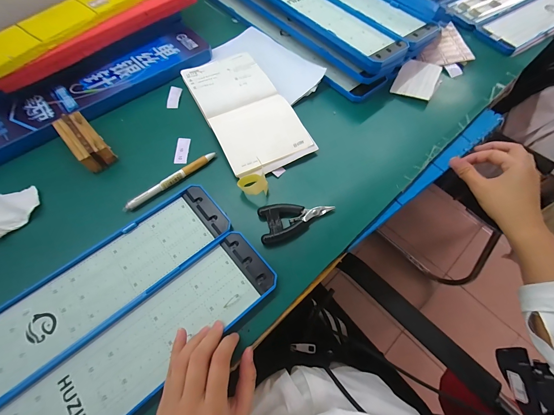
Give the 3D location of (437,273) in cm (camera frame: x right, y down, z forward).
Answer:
(66.6, 27.5, 108.6)

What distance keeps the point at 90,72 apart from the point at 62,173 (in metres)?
0.185

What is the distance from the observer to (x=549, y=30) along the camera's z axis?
54.7 cm

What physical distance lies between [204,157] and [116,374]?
269 millimetres

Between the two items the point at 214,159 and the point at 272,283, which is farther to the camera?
the point at 214,159

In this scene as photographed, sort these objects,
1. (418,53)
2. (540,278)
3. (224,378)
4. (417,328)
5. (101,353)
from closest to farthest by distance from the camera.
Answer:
(224,378), (101,353), (540,278), (417,328), (418,53)

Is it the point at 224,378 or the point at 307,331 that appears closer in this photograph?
the point at 224,378

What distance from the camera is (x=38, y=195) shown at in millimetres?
346

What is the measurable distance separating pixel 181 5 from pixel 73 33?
0.191 metres

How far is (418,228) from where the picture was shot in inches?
51.12

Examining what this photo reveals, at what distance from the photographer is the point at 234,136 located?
14.92 inches

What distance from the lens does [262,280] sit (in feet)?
0.978

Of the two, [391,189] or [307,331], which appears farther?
[307,331]

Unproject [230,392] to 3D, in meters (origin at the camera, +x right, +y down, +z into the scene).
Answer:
(-0.045, 0.181, 0.255)

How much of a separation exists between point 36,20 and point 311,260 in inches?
21.08

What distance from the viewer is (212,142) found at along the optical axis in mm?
399

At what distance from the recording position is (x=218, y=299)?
0.292 metres

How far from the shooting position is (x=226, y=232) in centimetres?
32.1

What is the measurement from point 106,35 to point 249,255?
0.417 metres

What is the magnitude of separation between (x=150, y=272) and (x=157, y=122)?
24.5 cm

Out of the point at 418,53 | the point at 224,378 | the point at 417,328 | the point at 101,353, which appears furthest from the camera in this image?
the point at 418,53

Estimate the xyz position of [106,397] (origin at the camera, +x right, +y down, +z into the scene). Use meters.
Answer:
(-0.163, 0.182, 0.251)

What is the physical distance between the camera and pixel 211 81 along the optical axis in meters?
0.429
